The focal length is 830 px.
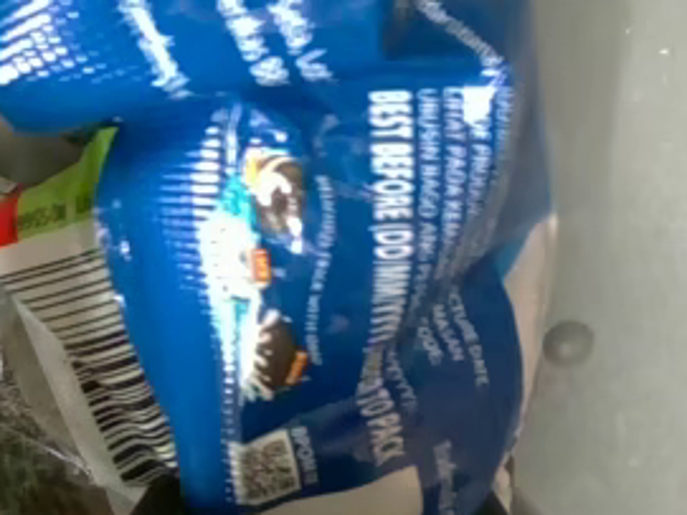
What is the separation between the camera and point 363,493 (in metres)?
0.074

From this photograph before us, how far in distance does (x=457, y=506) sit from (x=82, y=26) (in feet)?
0.176

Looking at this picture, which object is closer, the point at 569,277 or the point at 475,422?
the point at 475,422

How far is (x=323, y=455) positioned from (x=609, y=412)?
0.058 m

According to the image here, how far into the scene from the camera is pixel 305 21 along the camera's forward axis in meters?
0.065

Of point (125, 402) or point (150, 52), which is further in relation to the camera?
point (125, 402)

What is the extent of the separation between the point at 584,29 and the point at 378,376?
0.177 ft

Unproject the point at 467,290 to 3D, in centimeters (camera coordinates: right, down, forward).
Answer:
(1.1, 0.3, 7.7)

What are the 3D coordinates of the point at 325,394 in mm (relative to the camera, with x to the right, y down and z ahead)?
(-2, 12, 71)

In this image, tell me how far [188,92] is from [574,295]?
6.4 centimetres

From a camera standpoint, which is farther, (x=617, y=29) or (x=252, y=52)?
(x=617, y=29)

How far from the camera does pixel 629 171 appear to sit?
0.348ft

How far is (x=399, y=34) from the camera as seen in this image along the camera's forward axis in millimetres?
66

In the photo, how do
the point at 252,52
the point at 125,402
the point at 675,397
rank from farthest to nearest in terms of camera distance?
the point at 675,397, the point at 125,402, the point at 252,52

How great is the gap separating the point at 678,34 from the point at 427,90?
50mm

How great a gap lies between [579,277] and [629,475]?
1.23 inches

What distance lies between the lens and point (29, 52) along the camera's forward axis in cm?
6.8

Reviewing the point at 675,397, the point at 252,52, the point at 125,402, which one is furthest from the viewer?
the point at 675,397

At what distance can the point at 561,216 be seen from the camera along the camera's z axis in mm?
108

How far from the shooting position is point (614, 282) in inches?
4.35

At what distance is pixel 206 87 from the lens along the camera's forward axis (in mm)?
67

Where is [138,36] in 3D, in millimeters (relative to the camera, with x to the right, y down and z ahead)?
(-17, -18, 66)

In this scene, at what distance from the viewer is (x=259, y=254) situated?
0.068 meters
